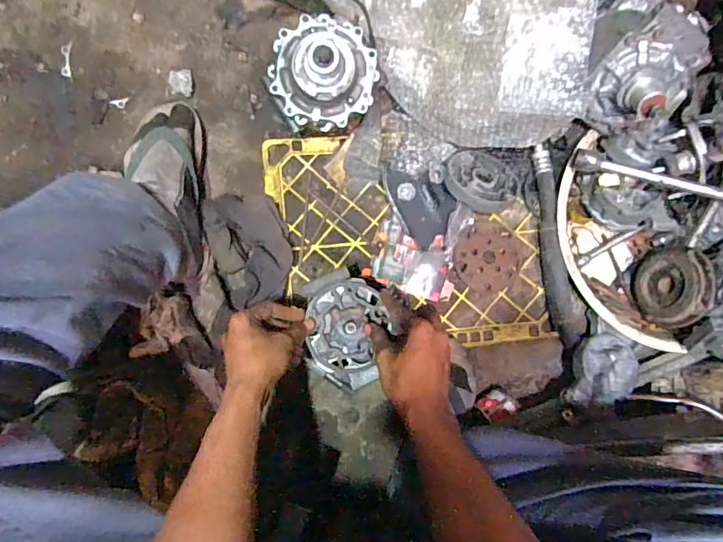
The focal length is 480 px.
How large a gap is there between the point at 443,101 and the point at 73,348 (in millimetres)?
514

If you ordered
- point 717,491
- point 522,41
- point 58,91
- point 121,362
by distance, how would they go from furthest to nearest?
point 58,91 → point 121,362 → point 522,41 → point 717,491

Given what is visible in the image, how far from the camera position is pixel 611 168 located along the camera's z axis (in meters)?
0.638

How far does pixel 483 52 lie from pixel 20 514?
0.624 m

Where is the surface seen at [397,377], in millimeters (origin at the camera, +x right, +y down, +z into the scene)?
(37, 108, 488)

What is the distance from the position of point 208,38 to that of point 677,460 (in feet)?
2.817

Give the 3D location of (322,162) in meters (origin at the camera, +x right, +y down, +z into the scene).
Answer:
(-0.056, -0.158, 0.708)

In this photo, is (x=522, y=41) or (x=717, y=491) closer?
(x=717, y=491)

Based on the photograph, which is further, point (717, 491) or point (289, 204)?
point (289, 204)

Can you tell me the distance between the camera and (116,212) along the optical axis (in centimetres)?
50.2

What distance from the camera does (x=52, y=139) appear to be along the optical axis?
0.686m

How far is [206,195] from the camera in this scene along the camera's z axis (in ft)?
2.290

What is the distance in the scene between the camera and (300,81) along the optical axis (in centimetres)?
57.4

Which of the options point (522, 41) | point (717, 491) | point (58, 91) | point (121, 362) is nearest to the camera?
point (717, 491)

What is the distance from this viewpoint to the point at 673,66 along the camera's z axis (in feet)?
1.928

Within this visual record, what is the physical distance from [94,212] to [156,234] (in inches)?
2.89

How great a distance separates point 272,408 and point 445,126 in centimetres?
46.7

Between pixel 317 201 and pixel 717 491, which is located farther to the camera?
pixel 317 201

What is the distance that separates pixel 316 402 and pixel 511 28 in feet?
1.786

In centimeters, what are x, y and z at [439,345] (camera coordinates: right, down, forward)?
(8.2, 7.7, 50.1)

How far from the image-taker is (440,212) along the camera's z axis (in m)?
0.702

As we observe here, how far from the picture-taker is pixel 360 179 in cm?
71.3

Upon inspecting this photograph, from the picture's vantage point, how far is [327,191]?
2.331 feet
